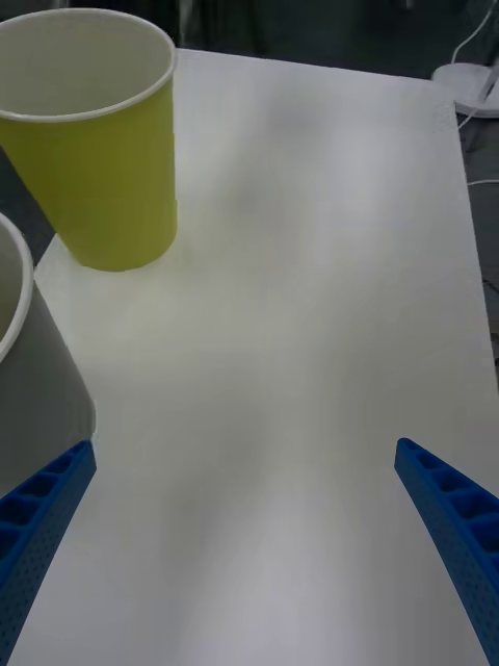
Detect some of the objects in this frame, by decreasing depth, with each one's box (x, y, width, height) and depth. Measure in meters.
white round stand base: [431, 62, 68, 57]; 2.154 m
yellow-green paper cup: [0, 8, 177, 263]; 0.498 m
white paper cup: [0, 213, 95, 282]; 0.311 m

